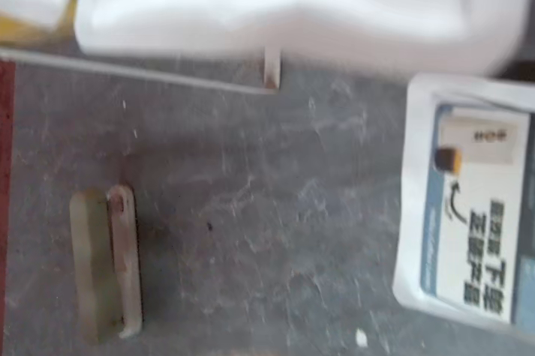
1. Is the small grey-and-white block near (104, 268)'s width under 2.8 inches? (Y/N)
Y
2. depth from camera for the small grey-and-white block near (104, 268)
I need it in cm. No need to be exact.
37 centimetres
